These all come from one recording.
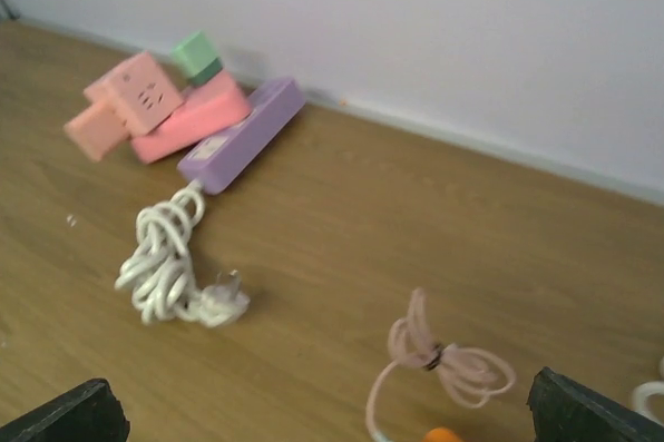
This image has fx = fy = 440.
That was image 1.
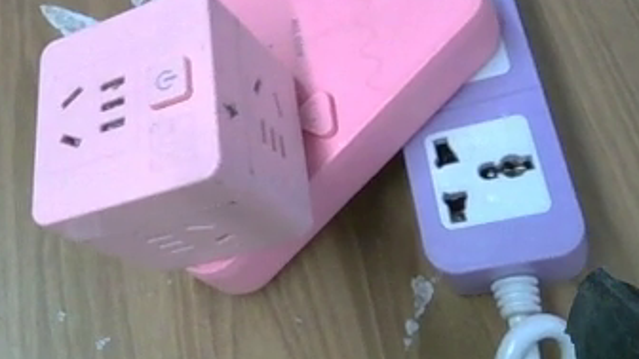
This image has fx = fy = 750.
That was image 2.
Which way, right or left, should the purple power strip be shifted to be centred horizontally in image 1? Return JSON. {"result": "right"}
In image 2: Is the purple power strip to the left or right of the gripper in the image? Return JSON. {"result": "right"}
